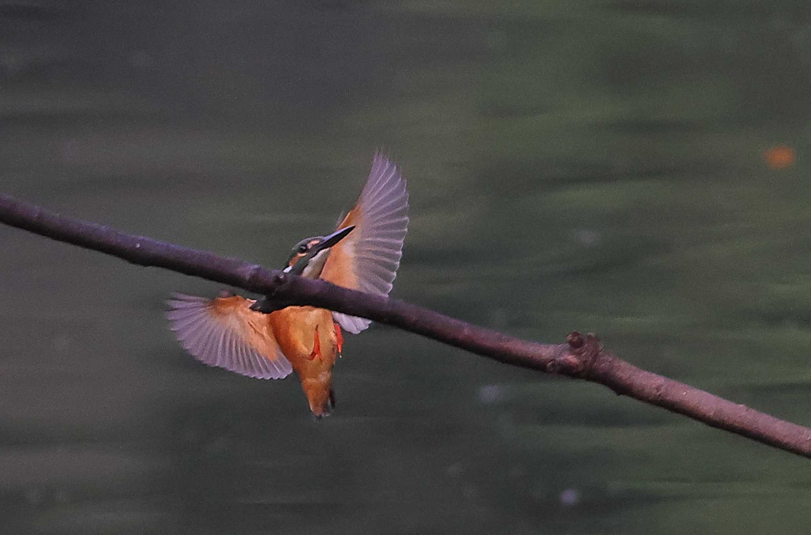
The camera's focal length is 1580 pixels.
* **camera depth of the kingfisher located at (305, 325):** 1.145 metres
